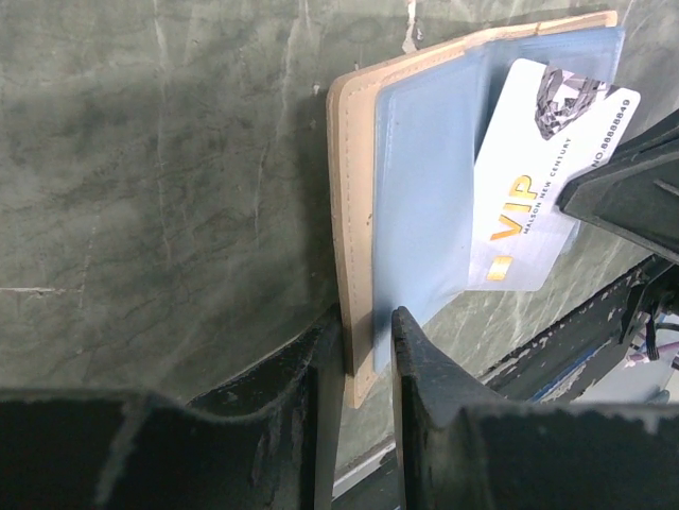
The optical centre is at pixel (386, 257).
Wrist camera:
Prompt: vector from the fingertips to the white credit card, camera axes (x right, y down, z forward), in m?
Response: 0.066, -0.066, 0.008

